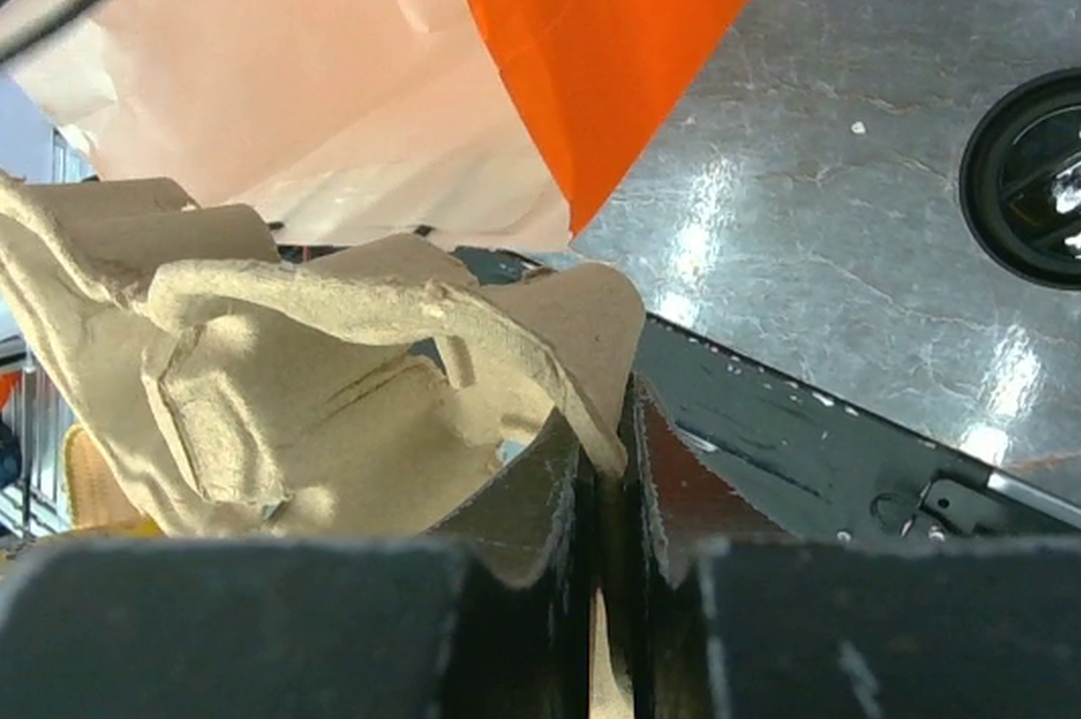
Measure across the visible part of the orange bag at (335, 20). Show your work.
Physical span ≈ 25.3 cm
Opposite edges: (88, 20), (732, 20)
Span in the image = 732 − 88 = 644 px
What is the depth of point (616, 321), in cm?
14.1
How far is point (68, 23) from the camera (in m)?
0.28
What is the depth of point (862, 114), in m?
0.43
